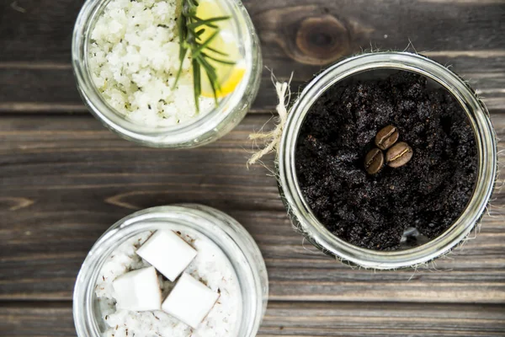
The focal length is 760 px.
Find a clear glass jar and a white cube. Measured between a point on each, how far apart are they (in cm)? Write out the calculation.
Clear glass jar: pixel (404, 254), depth ≈ 28.7 cm
White cube: pixel (167, 254), depth ≈ 29.7 cm
Difference across the image ≈ 9.0 cm
Depth difference = 29.7 − 28.7 = 1.0 cm
Total distance = √(difference across the image² + depth difference²) = √(9.0² + 1.0²) = 9.1 cm
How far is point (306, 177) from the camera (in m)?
0.296
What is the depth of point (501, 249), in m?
0.344
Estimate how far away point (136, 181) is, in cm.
35.0
